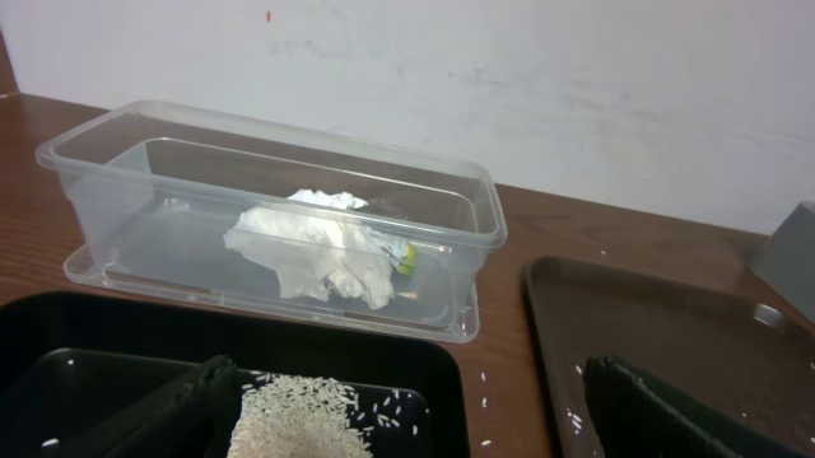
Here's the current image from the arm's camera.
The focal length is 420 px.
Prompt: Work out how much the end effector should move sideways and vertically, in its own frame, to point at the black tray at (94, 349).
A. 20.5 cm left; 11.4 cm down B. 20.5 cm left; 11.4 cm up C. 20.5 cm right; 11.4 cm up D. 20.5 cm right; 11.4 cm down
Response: A

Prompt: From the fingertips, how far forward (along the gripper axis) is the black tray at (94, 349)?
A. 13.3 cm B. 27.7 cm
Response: A

